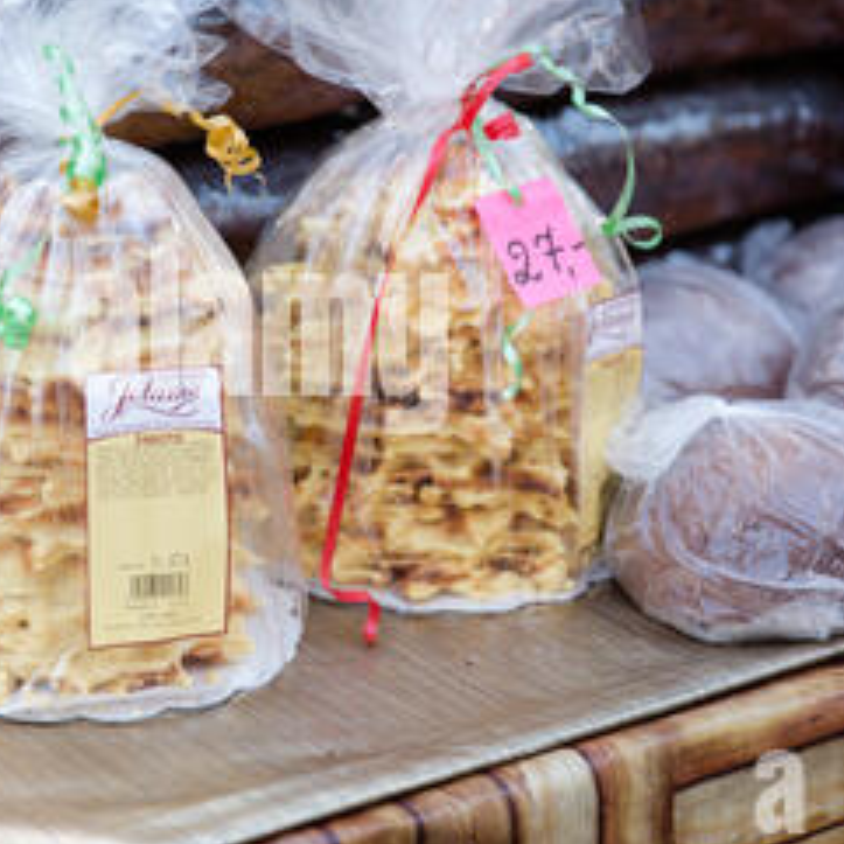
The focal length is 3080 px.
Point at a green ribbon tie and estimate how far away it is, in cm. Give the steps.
Pixel: (78, 127)
Edge pixels: (54, 43), (92, 190)
Span in the image = sqrt((92 - 54)^2 + (190 - 43)^2) = 152 px
Real span: about 6.5 cm
Distance = focal length * real span / span in the image = 3080 * 6.5 / 152 = 131.7 cm
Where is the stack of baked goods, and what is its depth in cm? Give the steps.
Pixel: (22, 460)
Edge pixels: (15, 712), (113, 145)
Span in the image = sqrt((113 - 15)^2 + (712 - 145)^2) = 575 px
Real span: about 24.4 cm
Distance = focal length * real span / span in the image = 3080 * 24.4 / 575 = 130.7 cm
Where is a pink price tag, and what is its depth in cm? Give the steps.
Pixel: (537, 243)
Edge pixels: (502, 194), (572, 292)
Span in the image = sqrt((572 - 502)^2 + (292 - 194)^2) = 120 px
Real span: about 5.5 cm
Distance = focal length * real span / span in the image = 3080 * 5.5 / 120 = 141.2 cm
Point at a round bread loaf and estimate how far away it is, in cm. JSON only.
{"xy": [772, 523], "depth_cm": 138.4}
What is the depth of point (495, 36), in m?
1.42
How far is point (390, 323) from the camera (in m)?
1.39
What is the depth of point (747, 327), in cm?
161.0
